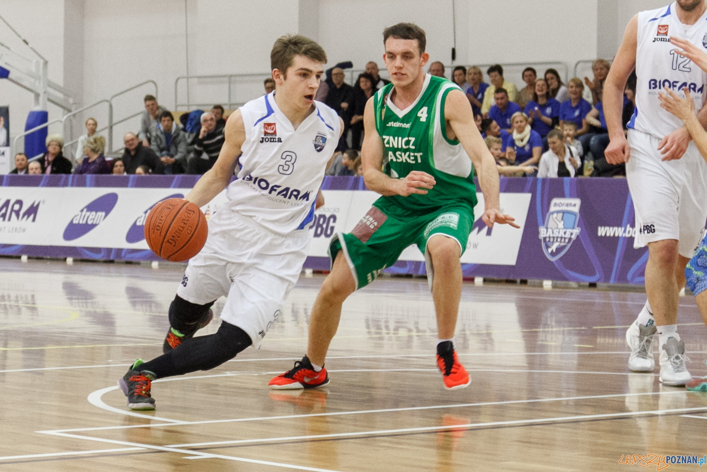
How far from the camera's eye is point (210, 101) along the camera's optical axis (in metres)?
23.6

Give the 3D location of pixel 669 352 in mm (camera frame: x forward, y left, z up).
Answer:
(6039, -1826, -676)

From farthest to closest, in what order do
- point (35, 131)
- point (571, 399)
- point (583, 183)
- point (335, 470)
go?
point (35, 131)
point (583, 183)
point (571, 399)
point (335, 470)

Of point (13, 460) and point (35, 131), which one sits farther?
point (35, 131)

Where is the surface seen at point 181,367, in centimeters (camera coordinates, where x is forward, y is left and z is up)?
(499, 82, -63)

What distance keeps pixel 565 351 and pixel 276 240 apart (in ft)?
9.51

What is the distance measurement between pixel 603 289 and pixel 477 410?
351 inches

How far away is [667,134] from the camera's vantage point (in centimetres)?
616

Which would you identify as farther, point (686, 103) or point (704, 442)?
point (686, 103)

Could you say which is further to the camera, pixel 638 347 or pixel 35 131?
pixel 35 131

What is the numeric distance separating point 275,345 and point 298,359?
0.88 m

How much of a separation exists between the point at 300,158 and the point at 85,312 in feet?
16.1

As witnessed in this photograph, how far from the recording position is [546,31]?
19.1 meters

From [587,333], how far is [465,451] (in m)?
4.93

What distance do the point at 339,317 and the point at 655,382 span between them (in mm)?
1908

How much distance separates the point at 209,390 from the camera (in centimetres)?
556

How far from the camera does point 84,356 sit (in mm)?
6766

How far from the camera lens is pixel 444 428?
4.54 metres

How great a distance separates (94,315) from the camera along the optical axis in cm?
947

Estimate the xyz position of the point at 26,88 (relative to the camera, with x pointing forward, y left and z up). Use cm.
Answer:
(2428, 761, 344)

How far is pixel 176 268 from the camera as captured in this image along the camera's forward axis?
16.9 m

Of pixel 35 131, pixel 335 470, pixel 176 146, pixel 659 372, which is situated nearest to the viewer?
pixel 335 470

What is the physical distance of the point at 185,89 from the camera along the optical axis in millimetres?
24203
